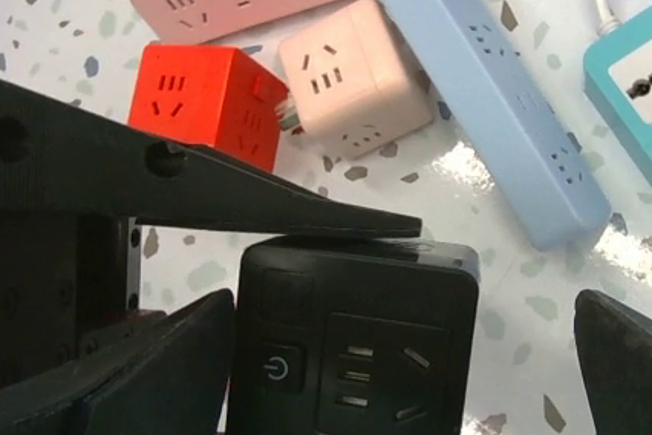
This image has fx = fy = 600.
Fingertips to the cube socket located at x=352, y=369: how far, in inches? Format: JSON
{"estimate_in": 0.9}

